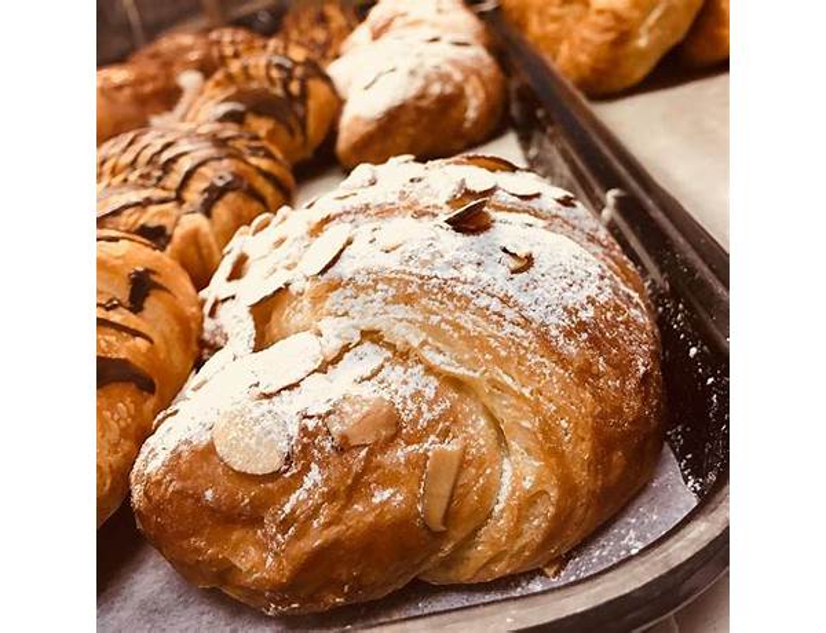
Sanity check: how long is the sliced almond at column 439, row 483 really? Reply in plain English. Approximately 19 mm.
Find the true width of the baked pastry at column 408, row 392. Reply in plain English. About 93 mm.
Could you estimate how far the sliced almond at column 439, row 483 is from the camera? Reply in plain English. About 301 mm from the camera.
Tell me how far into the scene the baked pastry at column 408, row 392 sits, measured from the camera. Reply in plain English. It's 307 mm away.
